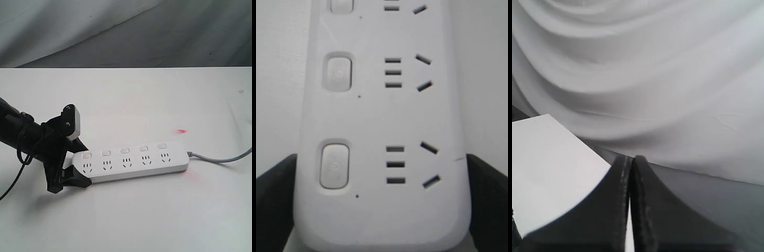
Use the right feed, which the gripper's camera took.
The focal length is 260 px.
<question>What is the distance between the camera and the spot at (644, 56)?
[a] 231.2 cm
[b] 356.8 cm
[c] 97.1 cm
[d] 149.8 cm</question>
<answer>[c] 97.1 cm</answer>
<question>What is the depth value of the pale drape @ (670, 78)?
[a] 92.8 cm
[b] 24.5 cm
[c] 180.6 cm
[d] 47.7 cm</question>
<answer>[a] 92.8 cm</answer>
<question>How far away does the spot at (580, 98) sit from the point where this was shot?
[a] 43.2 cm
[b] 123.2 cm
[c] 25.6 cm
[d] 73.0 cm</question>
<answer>[b] 123.2 cm</answer>
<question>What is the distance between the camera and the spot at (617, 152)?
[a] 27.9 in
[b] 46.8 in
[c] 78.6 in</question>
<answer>[b] 46.8 in</answer>
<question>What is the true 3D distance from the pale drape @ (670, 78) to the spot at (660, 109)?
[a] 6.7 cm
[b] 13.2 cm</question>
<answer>[b] 13.2 cm</answer>
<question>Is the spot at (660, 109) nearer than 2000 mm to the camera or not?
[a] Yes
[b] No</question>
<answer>[a] Yes</answer>
